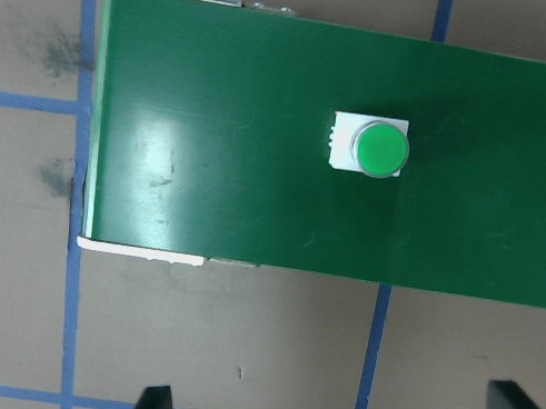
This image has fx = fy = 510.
<question>Any idea how far pixel [375, 55] is from the button at [373, 148]? I need it in centimetres.</question>
<answer>Roughly 6.4 centimetres.</answer>
<question>does the button at [373, 148] sit further than 70 centimetres away from the lens</question>
<answer>No</answer>
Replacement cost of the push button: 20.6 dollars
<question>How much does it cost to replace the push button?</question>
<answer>20.6 dollars</answer>
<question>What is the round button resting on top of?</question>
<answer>A green board</answer>
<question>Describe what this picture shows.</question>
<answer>A green button on a white base sits on a long green board, above a pale surface marked with lines of blue tape.</answer>
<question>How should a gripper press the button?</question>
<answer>Push straight down gently with closed fingers</answer>
